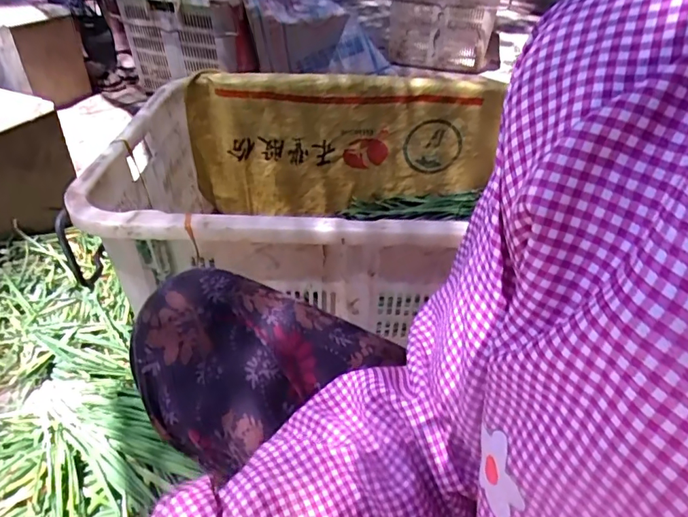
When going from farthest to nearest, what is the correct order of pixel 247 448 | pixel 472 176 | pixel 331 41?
1. pixel 331 41
2. pixel 472 176
3. pixel 247 448

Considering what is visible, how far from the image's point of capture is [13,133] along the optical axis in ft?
2.691

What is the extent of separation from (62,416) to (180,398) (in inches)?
14.07

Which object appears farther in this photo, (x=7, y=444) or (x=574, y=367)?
(x=7, y=444)

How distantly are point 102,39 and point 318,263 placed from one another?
1.038 metres

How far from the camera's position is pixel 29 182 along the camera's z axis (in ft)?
2.991

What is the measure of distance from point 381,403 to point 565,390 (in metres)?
0.169

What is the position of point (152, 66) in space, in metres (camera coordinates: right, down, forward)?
(-0.509, -0.511, 1.294)

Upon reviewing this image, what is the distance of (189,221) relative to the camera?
0.495 metres

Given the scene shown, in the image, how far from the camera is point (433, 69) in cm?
213.7

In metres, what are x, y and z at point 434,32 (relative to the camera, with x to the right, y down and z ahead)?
(0.418, -1.049, 2.256)

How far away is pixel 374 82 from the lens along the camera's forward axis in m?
0.879

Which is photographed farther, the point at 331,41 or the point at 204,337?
the point at 331,41

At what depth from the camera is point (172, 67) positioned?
1323 millimetres

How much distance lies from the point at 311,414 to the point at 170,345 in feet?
0.378

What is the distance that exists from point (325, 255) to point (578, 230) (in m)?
0.385

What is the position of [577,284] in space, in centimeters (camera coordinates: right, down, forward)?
(8.9, 1.0, 18.6)

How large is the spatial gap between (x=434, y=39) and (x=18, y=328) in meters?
2.067

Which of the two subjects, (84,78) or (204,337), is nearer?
(204,337)

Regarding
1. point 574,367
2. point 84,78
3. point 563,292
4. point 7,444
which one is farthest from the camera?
point 84,78

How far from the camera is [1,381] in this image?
739 mm

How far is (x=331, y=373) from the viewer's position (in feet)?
1.229

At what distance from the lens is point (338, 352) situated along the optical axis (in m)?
0.386
